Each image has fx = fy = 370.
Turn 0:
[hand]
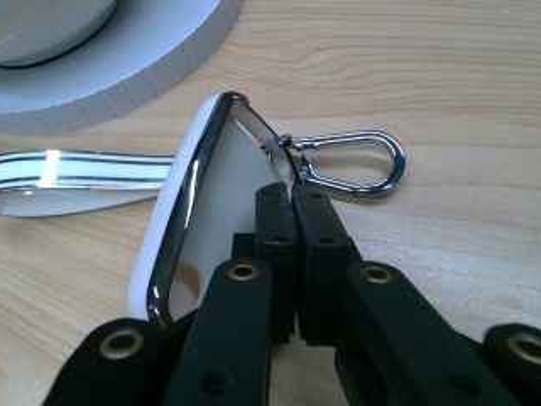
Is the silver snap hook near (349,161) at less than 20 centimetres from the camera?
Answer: Yes
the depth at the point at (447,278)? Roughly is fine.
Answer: The camera's distance to the point at (447,278) comes out to 11 centimetres.
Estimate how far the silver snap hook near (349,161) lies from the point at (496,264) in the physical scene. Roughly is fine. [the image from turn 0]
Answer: As the crow flies, the point at (496,264) to the silver snap hook near (349,161) is 5 centimetres.
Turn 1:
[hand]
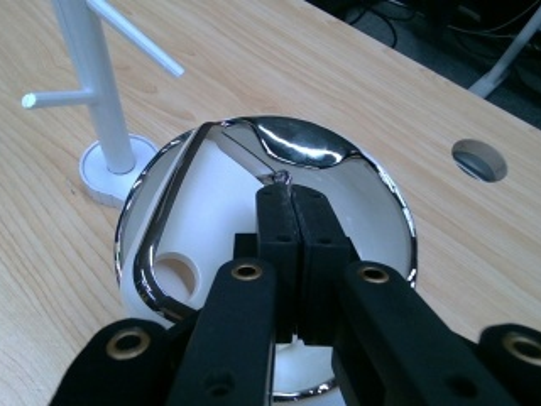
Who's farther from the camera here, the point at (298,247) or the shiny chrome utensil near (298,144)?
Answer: Depth comparison of the point at (298,247) and the shiny chrome utensil near (298,144): the farther is the shiny chrome utensil near (298,144).
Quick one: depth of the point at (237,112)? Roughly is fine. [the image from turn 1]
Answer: The point at (237,112) is at a depth of 33 centimetres.
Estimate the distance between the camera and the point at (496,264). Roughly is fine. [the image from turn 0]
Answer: The z-distance from the camera to the point at (496,264) is 11 centimetres.
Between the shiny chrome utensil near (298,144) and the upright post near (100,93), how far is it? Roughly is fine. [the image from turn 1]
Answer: From the upright post near (100,93) to the shiny chrome utensil near (298,144) it is 12 centimetres.
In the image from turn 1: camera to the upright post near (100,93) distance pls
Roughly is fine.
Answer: The range from the camera to the upright post near (100,93) is 20 centimetres.
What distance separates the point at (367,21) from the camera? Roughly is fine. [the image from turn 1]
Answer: The range from the camera to the point at (367,21) is 163 centimetres.
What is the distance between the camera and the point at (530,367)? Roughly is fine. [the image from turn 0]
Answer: Looking through the camera, the point at (530,367) is about 5 centimetres away.
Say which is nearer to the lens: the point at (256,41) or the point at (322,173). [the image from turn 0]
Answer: Weighing the point at (256,41) against the point at (322,173) for camera distance, the nearer is the point at (322,173).
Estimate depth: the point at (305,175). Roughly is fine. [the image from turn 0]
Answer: From the lens, the point at (305,175) is about 12 centimetres away.
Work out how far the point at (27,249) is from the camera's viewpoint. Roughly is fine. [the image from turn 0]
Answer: Measured from the camera, the point at (27,249) is 13 centimetres away.
